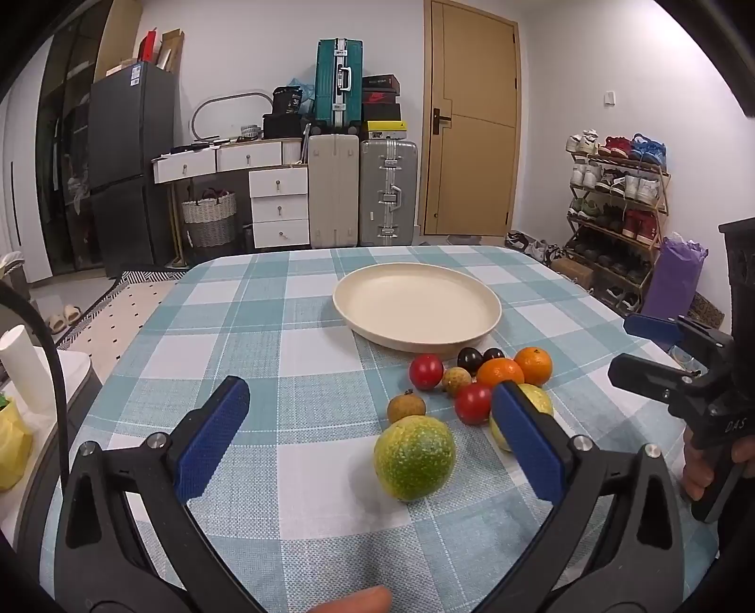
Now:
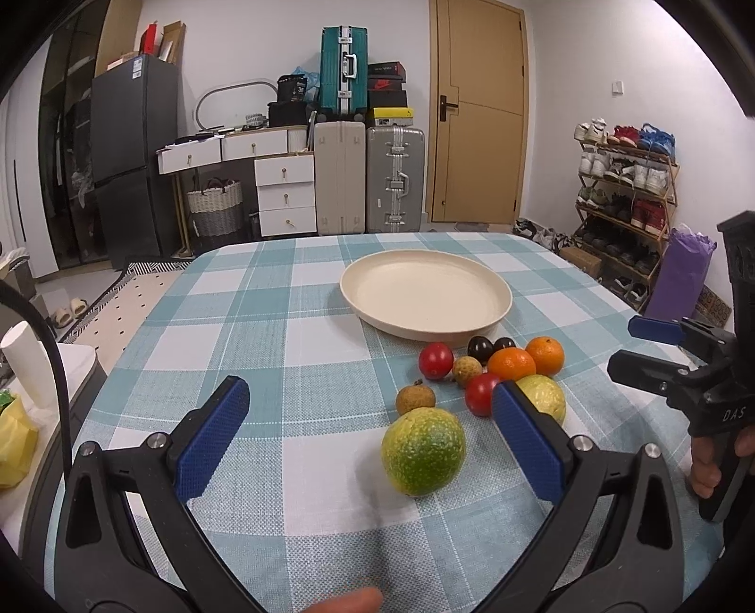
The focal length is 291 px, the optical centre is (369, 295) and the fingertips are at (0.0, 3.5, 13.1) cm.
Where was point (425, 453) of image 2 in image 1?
[416, 459]
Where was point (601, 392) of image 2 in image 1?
[591, 400]
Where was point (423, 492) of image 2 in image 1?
[415, 496]
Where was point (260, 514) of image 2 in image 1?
[256, 518]
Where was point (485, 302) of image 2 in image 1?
[475, 313]
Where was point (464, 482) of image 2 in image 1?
[455, 487]
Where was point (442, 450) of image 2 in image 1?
[432, 455]
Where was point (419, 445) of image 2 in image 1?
[409, 451]
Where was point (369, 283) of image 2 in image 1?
[362, 295]
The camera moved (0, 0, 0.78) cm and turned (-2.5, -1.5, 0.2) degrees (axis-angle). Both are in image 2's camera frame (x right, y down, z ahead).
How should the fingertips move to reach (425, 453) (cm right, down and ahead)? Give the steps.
Same point in image 1: (416, 459)
Lens distortion: too large to triangulate
Estimated depth ≈ 13.2 cm
Right of the camera ≈ 2.9 cm
Down from the camera ≈ 8.1 cm
Offset = (right, down, depth) - fingertips = (2.9, 8.1, 13.2) - (0.0, 3.5, 13.1) = (2.9, 4.6, 0.1) cm
If I closed now, would that point be between the fingertips? no
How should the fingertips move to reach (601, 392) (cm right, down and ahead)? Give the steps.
Same point in image 1: (591, 400)
Lens distortion: too large to triangulate
Estimated depth ≈ 19.0 cm
Right of the camera ≈ 21.0 cm
Down from the camera ≈ 8.8 cm
Offset = (right, down, depth) - fingertips = (21.0, 8.8, 19.0) - (0.0, 3.5, 13.1) = (21.0, 5.3, 5.9) cm
If I closed now, would that point be between the fingertips? no
